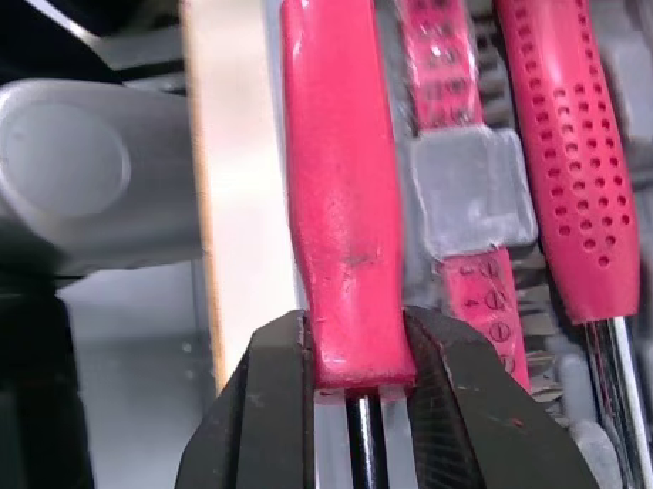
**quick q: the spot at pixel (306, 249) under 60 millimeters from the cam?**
no

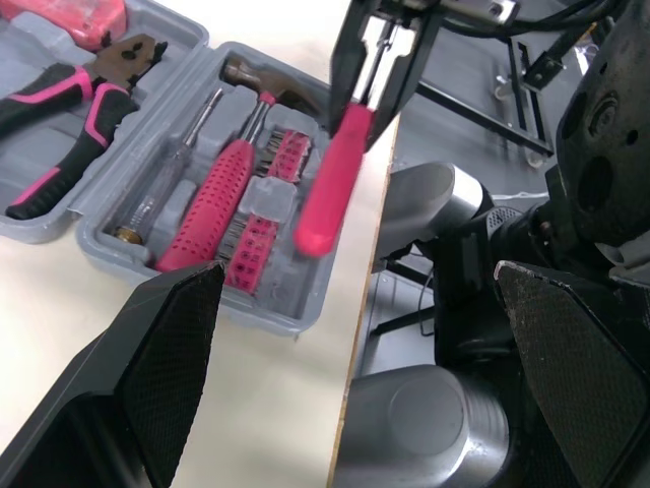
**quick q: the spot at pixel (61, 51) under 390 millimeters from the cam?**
yes

